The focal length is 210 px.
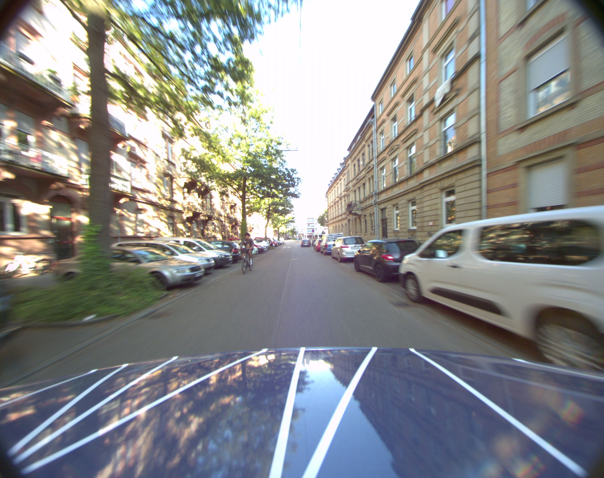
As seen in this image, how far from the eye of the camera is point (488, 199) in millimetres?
8807

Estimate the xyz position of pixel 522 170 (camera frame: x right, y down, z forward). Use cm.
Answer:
(764, -246, 740)

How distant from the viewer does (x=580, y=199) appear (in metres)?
5.97

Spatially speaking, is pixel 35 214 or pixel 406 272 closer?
pixel 406 272

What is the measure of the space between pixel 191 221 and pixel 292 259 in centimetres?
1390

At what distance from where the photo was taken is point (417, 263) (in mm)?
4718

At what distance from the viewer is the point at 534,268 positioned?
242cm

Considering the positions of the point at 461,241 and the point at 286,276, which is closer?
the point at 461,241

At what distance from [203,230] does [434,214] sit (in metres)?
25.7

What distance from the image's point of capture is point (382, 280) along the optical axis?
6.93m

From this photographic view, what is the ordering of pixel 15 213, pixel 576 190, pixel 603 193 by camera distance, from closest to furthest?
pixel 603 193, pixel 576 190, pixel 15 213

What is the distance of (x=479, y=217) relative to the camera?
9.15 metres

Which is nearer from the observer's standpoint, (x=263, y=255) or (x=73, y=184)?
(x=73, y=184)

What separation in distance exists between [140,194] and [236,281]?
42.7 ft

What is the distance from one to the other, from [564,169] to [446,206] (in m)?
5.17

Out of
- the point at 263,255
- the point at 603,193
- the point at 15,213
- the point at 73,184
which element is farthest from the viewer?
the point at 263,255

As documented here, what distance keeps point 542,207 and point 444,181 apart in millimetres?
4581

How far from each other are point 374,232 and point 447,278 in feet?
62.0

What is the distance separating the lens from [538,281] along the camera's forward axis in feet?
7.77

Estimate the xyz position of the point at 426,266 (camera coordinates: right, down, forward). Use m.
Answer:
(2.43, 0.49, 4.18)

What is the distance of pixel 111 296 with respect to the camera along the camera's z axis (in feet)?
16.4

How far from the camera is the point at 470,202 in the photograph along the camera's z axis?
31.1ft

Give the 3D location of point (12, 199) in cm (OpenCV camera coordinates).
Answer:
(-1346, -192, 980)
